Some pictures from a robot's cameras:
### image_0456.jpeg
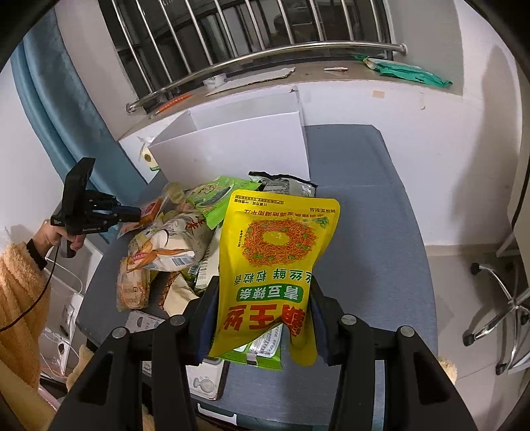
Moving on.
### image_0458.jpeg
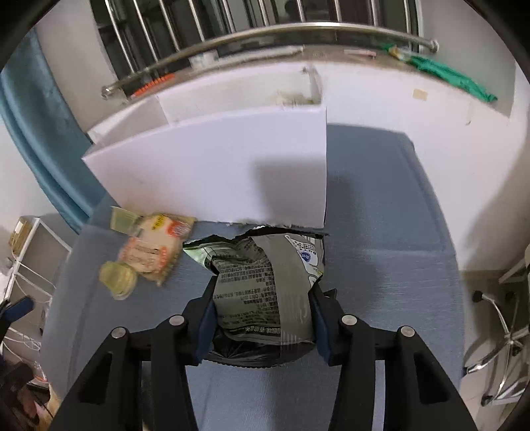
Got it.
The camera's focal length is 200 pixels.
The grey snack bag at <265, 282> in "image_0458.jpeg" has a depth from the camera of 0.092 m.
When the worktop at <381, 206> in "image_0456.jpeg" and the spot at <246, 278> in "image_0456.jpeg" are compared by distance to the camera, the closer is the spot at <246, 278> in "image_0456.jpeg".
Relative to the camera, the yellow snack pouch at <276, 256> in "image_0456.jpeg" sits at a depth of 0.115 m.
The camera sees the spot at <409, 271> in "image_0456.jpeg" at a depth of 0.182 m.
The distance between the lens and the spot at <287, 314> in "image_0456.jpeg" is 0.090 m.
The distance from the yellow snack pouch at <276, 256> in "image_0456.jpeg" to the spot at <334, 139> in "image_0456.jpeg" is 0.368 m.
